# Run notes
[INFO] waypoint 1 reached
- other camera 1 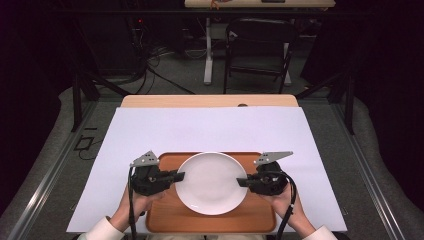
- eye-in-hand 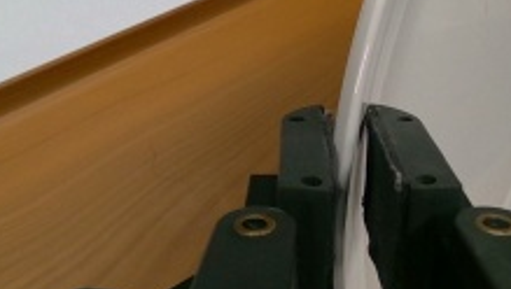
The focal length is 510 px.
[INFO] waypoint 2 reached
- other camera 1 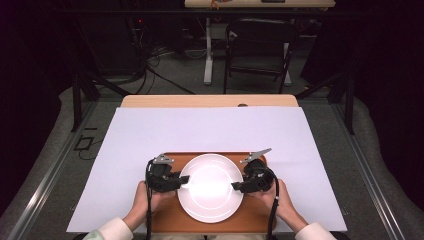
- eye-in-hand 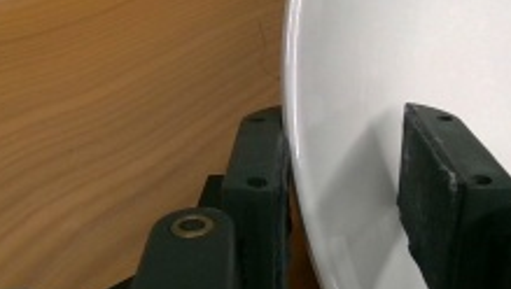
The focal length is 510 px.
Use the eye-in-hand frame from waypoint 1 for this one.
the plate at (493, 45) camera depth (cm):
16
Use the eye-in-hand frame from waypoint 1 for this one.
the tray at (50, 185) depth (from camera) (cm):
21
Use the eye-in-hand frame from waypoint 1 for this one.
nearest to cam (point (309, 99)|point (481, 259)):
point (481, 259)
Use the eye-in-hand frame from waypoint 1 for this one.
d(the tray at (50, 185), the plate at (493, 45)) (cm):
18
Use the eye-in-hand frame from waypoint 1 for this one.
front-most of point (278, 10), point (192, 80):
point (192, 80)
